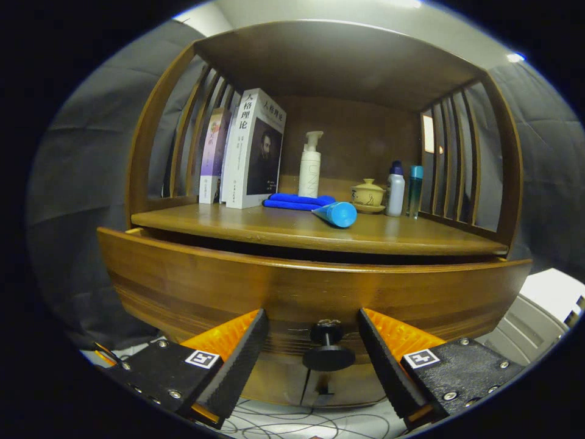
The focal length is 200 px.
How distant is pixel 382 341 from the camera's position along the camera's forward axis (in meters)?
0.082

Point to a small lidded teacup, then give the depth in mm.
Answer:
[368,194], 384 mm

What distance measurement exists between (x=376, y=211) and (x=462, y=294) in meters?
0.295

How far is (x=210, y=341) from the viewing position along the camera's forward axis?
8.8 cm

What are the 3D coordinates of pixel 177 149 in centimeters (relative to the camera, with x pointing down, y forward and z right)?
(-14.0, 28.6, -20.4)

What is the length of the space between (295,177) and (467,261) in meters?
0.439

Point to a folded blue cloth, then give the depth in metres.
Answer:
[298, 200], 0.379 metres

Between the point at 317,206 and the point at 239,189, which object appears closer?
the point at 239,189

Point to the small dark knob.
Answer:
(327,353)

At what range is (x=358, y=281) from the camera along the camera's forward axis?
4.99 inches

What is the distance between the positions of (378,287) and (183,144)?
0.371 meters

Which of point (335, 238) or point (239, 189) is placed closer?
point (335, 238)

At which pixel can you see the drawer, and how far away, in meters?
(307, 292), 0.132 meters

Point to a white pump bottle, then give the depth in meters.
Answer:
[310, 164], 0.405 meters

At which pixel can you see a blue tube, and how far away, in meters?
(337,213), 0.227 meters

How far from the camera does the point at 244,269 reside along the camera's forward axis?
136mm

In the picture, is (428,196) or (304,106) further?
(304,106)

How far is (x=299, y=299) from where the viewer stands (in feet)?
0.440

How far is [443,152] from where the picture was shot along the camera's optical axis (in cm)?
34.3

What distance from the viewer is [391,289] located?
125 mm

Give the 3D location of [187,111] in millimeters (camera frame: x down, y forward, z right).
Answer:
(-223, 270, -194)

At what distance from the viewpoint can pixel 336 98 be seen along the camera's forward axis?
458mm

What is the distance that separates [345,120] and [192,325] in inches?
23.19
